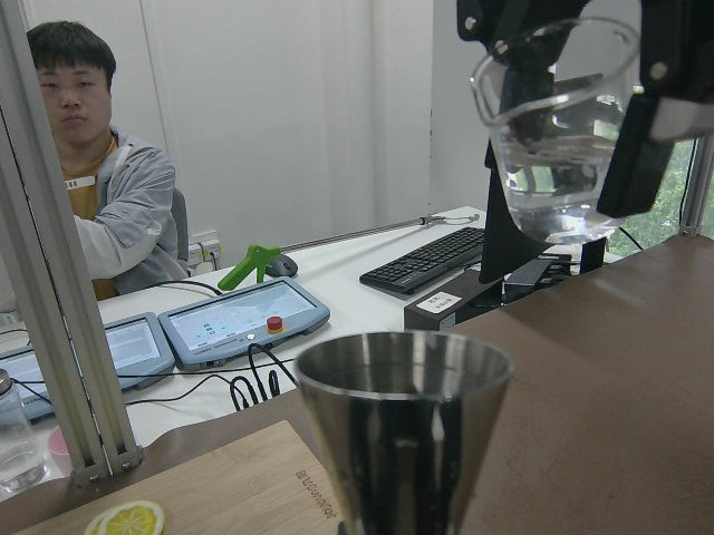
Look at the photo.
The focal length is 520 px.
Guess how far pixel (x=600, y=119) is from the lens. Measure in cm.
15.6
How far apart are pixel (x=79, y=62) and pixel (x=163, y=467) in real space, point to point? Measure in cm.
88.8
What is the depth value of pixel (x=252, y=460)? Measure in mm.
562
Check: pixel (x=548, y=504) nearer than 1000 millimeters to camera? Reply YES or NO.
YES
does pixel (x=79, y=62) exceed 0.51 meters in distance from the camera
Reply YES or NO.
YES
